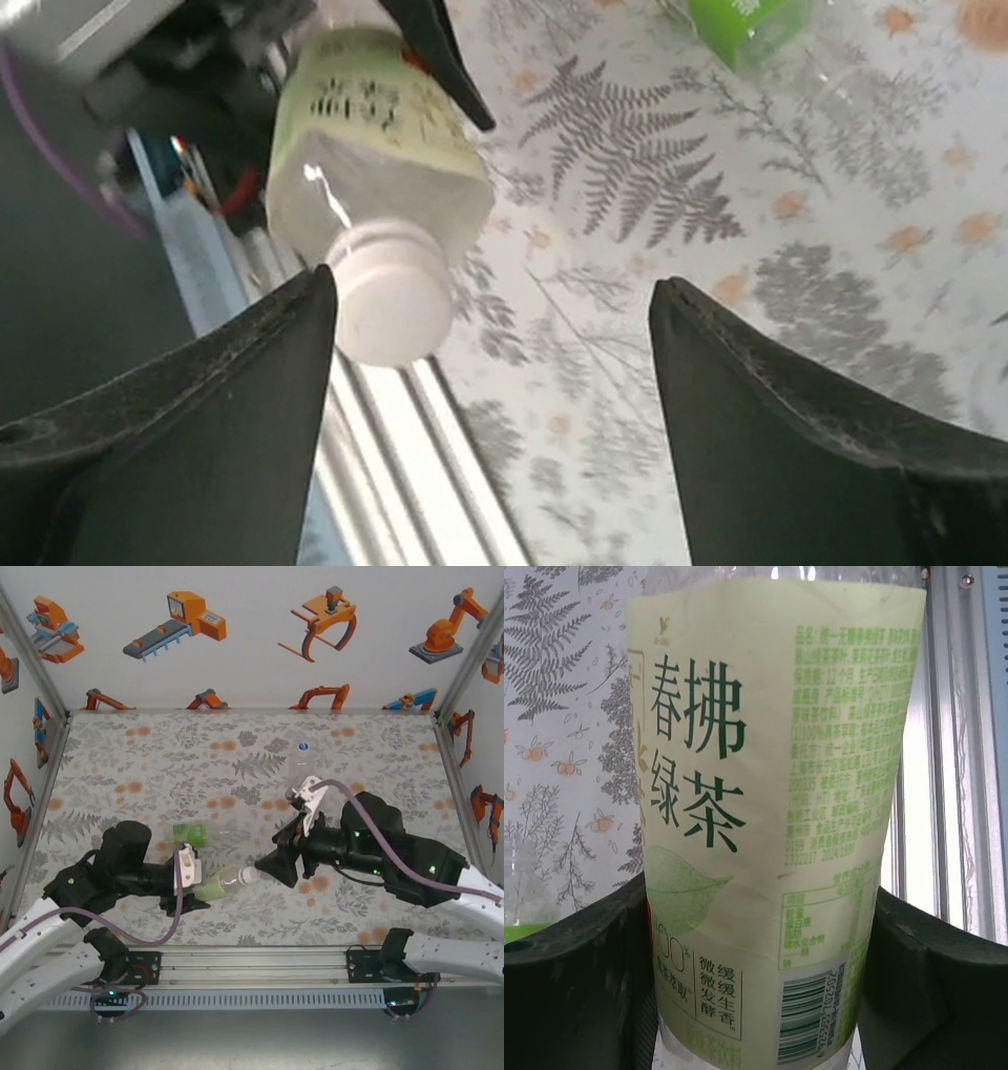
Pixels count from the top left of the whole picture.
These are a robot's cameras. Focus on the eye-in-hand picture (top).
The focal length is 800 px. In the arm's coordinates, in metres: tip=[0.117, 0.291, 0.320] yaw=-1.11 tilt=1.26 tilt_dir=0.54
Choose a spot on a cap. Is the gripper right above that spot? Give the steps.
Cap: pixel (392, 292)
Going straight down, the gripper lands at: (629, 433)
Gap right in the picture: about -0.031 m
Gap up in the picture: about 0.008 m
Picture right, in the arm's axes = (cos(yaw), sin(yaw)) = (cos(-1.11), sin(-1.11)) = (0.445, -0.896)
Picture up, in the arm's axes = (-sin(yaw), cos(yaw)) = (0.896, 0.445)
Move = gap right * picture right + gap up * picture up = -0.031 * (0.445, -0.896) + 0.008 * (0.896, 0.445) = (-0.007, 0.031) m
New position = tip + move = (0.117, 0.291) + (-0.007, 0.031) = (0.110, 0.322) m
Length of the move = sqrt((-0.007)^2 + 0.031^2) = 0.032 m
Lined up (within 0.02 m)? 0.032 >= 0.02, so no
